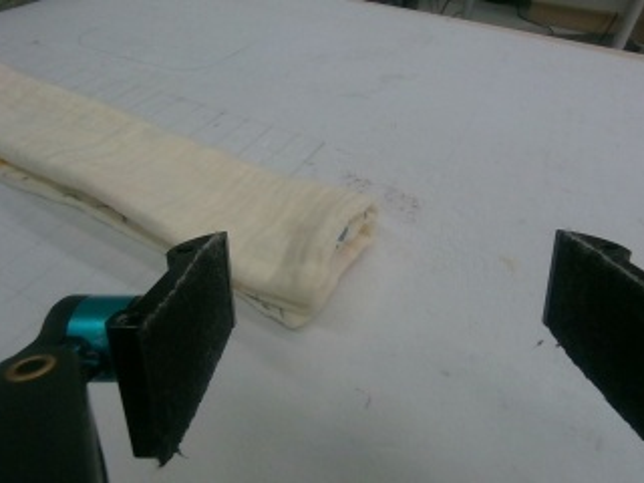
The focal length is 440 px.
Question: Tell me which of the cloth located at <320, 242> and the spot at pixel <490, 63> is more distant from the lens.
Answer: The spot at pixel <490, 63>

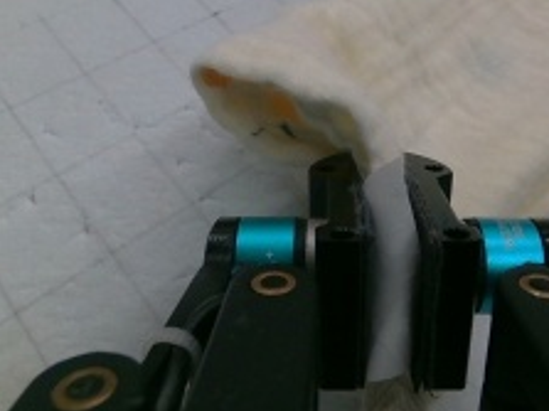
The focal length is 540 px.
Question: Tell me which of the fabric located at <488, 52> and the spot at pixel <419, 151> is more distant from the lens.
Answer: The fabric located at <488, 52>

